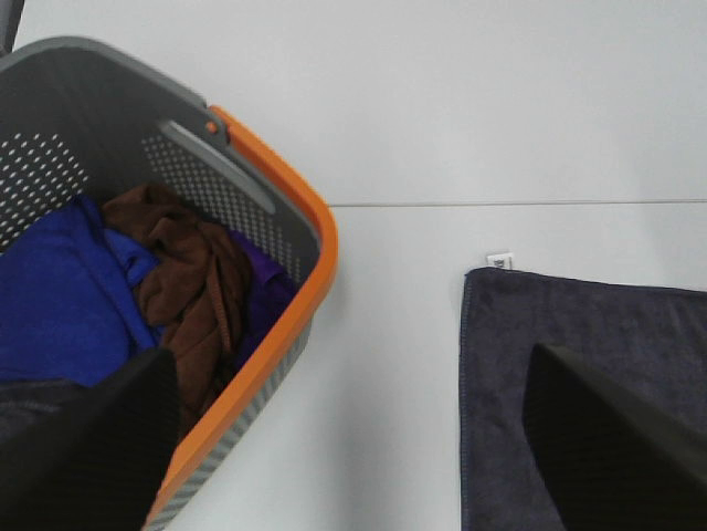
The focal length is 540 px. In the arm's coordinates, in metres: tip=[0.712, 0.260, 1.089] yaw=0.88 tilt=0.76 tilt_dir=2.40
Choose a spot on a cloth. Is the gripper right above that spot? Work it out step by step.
Cloth: pixel (72, 325)
Where the gripper would land: (320, 448)
Gap right in the image ≈ -0.190 m
Gap up in the image ≈ 0.083 m
Image right, in the arm's axes = (cos(yaw), sin(yaw)) = (cos(0.88), sin(0.88)) = (0.637, 0.771)
Image up, in the arm's axes = (-sin(yaw), cos(yaw)) = (-0.771, 0.637)
Move = gap right · image right + gap up · image up = -0.190 · (0.637, 0.771) + 0.083 · (-0.771, 0.637) = (-0.185, -0.094) m
Goal = tip + move = (0.712, 0.260) + (-0.185, -0.094) = (0.527, 0.166) m
Distance to move = √((-0.185)² + (-0.094)²) = 0.208 m
Lined up (within 0.02 m)? 0.208 ≥ 0.02, so no
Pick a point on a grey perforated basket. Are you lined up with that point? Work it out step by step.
Grey perforated basket: pixel (94, 124)
Where the gripper would land: (320, 448)
Gap right in the image ≈ -0.187 m
Gap up in the image ≈ 0.234 m
Image right, in the arm's axes = (cos(yaw), sin(yaw)) = (cos(0.88), sin(0.88)) = (0.637, 0.771)
Image up, in the arm's axes = (-sin(yaw), cos(yaw)) = (-0.771, 0.637)
Move = gap right · image right + gap up · image up = -0.187 · (0.637, 0.771) + 0.234 · (-0.771, 0.637) = (-0.300, 0.005) m
Goal = tip + move = (0.712, 0.260) + (-0.300, 0.005) = (0.412, 0.265) m
Distance to move = √((-0.300)² + 0.005²) = 0.300 m
Lined up (within 0.02 m)? 0.300 ≥ 0.02, so no
